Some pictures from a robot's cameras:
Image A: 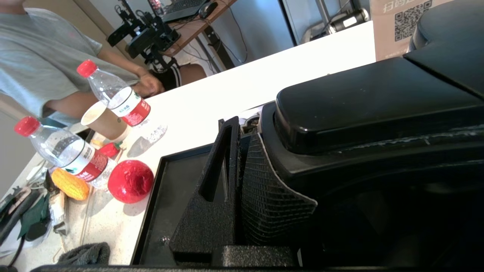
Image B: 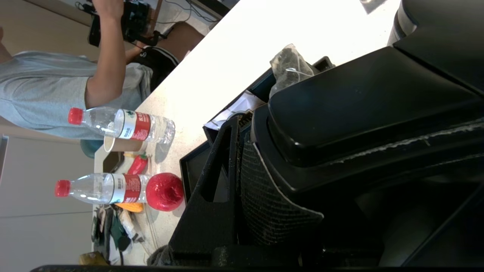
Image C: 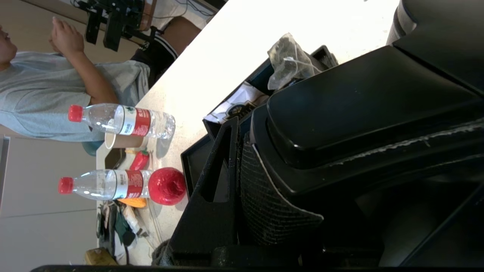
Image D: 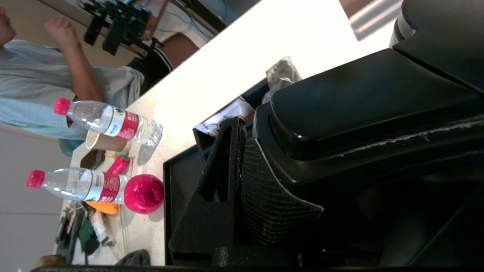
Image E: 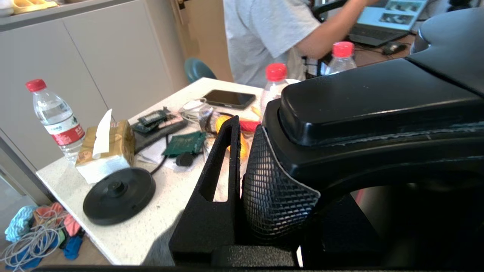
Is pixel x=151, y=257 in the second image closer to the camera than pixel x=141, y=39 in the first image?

Yes.

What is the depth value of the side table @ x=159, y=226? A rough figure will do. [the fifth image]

Approx. 0.42 metres.

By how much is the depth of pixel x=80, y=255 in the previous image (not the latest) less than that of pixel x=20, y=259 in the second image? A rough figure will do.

0.77 metres.

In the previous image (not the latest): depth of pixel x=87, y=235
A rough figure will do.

Approx. 0.65 metres.

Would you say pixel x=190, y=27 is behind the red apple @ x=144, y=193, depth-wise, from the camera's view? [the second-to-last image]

Yes.

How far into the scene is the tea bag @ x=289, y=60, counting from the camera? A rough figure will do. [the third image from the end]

Approx. 0.24 metres.

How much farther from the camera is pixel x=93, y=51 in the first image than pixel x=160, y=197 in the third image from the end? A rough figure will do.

0.63 metres.

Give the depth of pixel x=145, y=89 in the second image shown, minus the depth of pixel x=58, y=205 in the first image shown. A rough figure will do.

0.59 metres.

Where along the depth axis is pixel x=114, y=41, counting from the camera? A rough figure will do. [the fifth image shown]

Approx. 1.61 metres.

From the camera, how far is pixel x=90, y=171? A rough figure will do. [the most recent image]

Approx. 0.50 metres.

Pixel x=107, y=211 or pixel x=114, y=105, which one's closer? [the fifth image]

Pixel x=107, y=211.

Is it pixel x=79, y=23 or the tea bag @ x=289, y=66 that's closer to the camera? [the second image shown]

The tea bag @ x=289, y=66.

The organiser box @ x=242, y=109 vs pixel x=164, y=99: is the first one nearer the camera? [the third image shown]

Yes.

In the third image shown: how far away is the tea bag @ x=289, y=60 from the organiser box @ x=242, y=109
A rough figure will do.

Approx. 0.10 metres.

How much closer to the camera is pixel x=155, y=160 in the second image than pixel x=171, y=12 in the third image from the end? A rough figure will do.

0.58 metres.

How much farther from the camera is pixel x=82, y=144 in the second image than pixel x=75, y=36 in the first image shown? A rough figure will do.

0.20 metres.

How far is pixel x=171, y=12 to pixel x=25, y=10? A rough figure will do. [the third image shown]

Approx. 2.00 metres.

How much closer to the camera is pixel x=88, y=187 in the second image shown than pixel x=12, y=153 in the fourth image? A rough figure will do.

1.15 metres.

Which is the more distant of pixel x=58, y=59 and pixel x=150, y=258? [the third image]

Pixel x=58, y=59.

